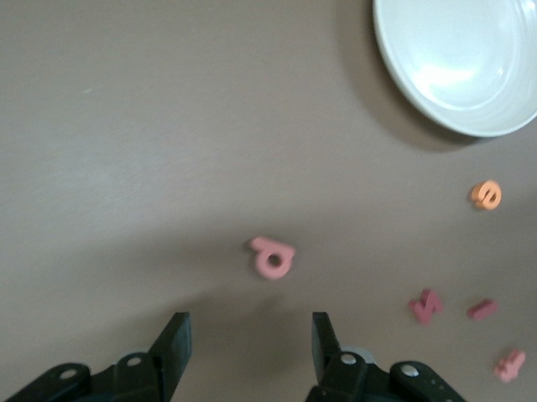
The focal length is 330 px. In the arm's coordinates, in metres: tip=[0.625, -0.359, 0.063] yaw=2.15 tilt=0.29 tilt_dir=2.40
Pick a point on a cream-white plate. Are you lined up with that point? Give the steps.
Cream-white plate: at (459, 58)
Where the gripper would land: (229, 290)
Offset right in the image ≈ 0.209 m
Offset up in the image ≈ 0.187 m
Image right, in the arm's axes = (cos(yaw), sin(yaw)) = (cos(2.15), sin(2.15)) = (-0.547, 0.837)
Image up, in the arm's axes = (-sin(yaw), cos(yaw)) = (-0.837, -0.547)
Move = offset right × image right + offset up × image up = 0.209 × (-0.547, 0.837) + 0.187 × (-0.837, -0.547) = (-0.271, 0.073) m
New position = tip + move = (0.625, -0.359) + (-0.271, 0.073) = (0.354, -0.286) m
Length of the move = √((-0.271)² + 0.073²) = 0.281 m
Lined up (within 0.02 m)? 0.281 ≥ 0.02, so no
